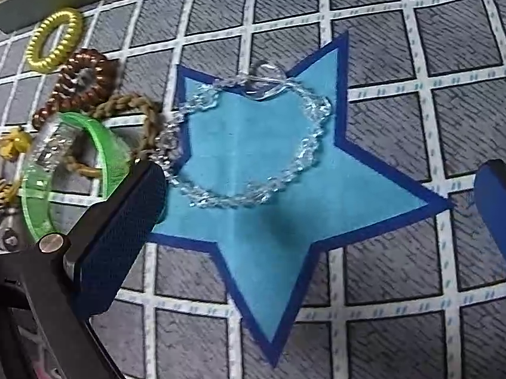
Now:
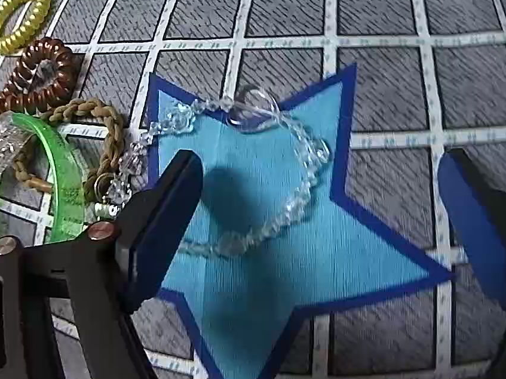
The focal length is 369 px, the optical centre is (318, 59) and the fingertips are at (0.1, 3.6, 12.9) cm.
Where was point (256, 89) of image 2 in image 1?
[266, 64]
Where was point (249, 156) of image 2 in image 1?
[264, 118]
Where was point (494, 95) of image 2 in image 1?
[473, 42]
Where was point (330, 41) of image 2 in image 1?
[325, 16]
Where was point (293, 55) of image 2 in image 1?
[295, 32]
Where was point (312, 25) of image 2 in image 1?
[308, 5]
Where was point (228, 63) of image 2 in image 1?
[241, 46]
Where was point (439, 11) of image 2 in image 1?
out of view
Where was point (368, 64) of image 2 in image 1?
[359, 30]
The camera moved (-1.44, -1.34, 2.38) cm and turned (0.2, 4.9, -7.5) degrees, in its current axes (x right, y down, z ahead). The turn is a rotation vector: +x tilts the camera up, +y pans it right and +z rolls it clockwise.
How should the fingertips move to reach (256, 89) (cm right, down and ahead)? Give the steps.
In image 1: (266, 64)
Lens distortion: small
Corrected for the turn = (266, 64) rotated by (-0.2, -4.9, 7.5) degrees = (233, 56)
Disparity in y = 56 - 89 = -33 px
Pixels from centre = 56 - 59 = -3 px
Depth = (focal length * move down - pixels from centre * move ahead) / disparity = (369 * (-1.34) - (-3) * 2.38) / (-33) = (-494.46 - (-7.14)) / (-33) = -487.32 / (-33) = 14.8 cm
Right of the camera = (x - centre x) * depth / focal length = (256 - 318) * 14.8 / 369 = -2.5 cm
Down from the camera = (y - centre y) * depth / focal length = (89 - 59) * 14.8 / 369 = 1.2 cm
Offset = (right, down, depth) - fingertips = (-2.5, 1.2, 14.8) - (0.1, 3.6, 12.9) = (-2.6, -2.4, 1.9) cm
Would closing now pinch that exact spot? no
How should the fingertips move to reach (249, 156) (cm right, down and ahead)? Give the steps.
In image 1: (264, 118)
Lens distortion: too large to triangulate
Depth by eye: about 12.8 cm
Right of the camera: about -2.5 cm
Down from the camera: about 3.5 cm
Offset = (right, down, depth) - fingertips = (-2.5, 3.5, 12.8) - (0.1, 3.6, 12.9) = (-2.6, -0.1, -0.1) cm
Would closing now pinch that exact spot? maybe
